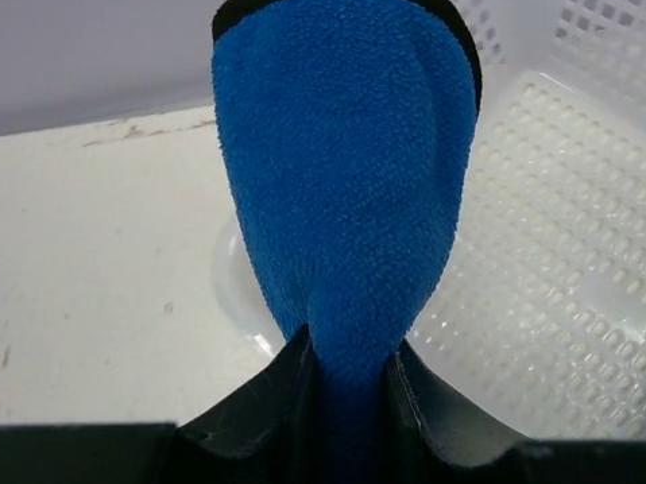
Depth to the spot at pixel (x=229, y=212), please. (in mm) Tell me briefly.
Relative to the camera, the spot at pixel (x=229, y=212) sits at a depth of 398mm.
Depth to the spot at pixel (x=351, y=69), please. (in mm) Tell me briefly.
Relative to the camera, the spot at pixel (x=351, y=69) sits at a depth of 126mm.
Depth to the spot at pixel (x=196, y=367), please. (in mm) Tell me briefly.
Relative to the camera, the spot at pixel (x=196, y=367) sits at a depth of 381mm.
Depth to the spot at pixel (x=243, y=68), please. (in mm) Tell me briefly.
Relative to the camera, the spot at pixel (x=243, y=68) sits at a depth of 134mm.
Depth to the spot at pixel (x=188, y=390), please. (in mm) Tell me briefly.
Relative to the camera, the spot at pixel (x=188, y=390) sits at a depth of 380mm.
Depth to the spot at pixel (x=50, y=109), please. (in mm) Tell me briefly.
Relative to the camera, the spot at pixel (x=50, y=109) sits at a depth of 473mm.
